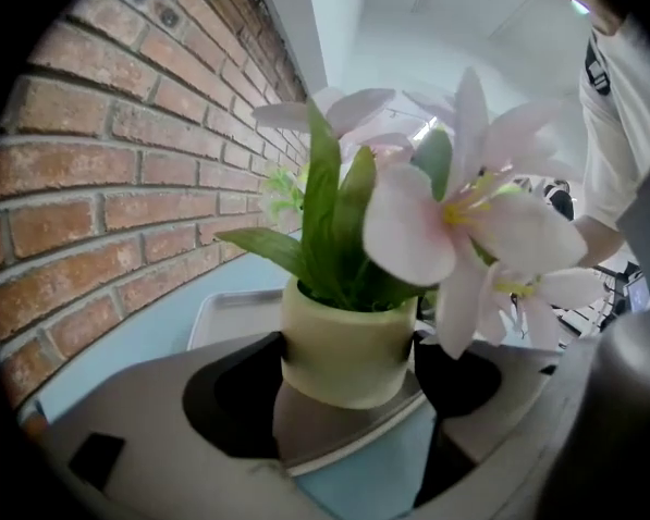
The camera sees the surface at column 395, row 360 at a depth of 8.0 centimeters.
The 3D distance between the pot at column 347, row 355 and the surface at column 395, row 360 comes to 2.9 centimeters.
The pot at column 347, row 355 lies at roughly 7.7 centimeters from the camera.
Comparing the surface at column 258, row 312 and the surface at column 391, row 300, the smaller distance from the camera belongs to the surface at column 391, row 300.
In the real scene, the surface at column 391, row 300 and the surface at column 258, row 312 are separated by 19.3 centimeters, point to point.
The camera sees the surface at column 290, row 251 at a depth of 8.9 centimeters.
